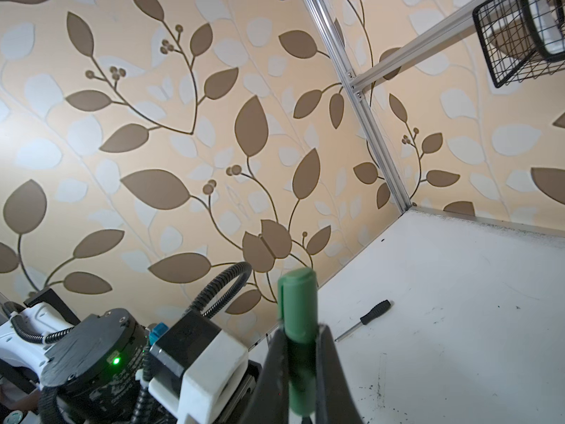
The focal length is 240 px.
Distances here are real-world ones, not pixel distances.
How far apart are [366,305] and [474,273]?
23.2 centimetres

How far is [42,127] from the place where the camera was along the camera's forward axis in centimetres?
56.4

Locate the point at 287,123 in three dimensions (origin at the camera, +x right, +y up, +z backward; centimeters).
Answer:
(1.8, 24.5, -69.7)

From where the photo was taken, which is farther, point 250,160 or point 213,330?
point 250,160

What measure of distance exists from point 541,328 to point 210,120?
0.765 metres

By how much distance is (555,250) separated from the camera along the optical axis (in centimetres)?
39.4

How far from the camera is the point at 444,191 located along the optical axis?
64.1 cm

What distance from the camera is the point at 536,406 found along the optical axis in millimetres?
276

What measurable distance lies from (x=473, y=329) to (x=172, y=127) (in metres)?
0.759

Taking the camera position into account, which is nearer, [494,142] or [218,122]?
[494,142]

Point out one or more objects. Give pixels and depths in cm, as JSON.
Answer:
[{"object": "held green cap", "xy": [298, 312], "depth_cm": 8.4}, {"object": "screwdriver", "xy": [367, 319], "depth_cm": 51.5}]

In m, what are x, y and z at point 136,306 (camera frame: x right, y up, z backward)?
(-0.380, -0.232, -0.666)

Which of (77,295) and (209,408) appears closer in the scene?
(209,408)

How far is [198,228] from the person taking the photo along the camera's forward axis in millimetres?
675

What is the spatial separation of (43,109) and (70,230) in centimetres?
25.7

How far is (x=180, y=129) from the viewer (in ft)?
2.071

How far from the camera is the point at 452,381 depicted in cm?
34.7

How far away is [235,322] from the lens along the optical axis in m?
0.743
